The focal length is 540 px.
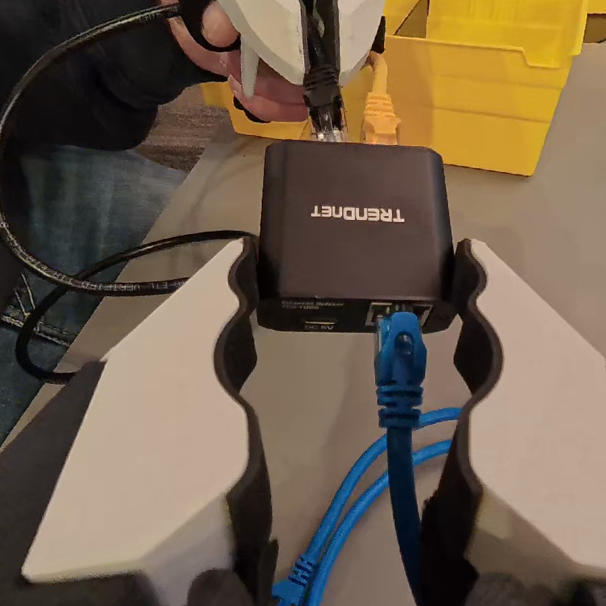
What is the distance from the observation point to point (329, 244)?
0.140 metres

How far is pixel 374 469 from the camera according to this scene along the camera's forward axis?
265 mm

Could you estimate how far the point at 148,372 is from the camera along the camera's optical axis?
0.303ft

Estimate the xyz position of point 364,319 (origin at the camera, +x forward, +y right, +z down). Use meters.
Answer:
(0.143, 0.018, 0.005)

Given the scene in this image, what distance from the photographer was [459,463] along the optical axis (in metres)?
0.073

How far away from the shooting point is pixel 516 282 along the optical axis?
0.110 metres

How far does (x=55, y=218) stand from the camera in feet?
1.434

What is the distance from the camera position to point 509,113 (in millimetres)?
381

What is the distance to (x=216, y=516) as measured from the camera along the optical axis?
70 mm

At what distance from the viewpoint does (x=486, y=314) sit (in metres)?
0.101

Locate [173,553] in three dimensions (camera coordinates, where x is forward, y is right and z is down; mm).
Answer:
(66, -15, 29)

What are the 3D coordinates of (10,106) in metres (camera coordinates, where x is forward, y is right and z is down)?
(0.292, -0.145, -0.100)
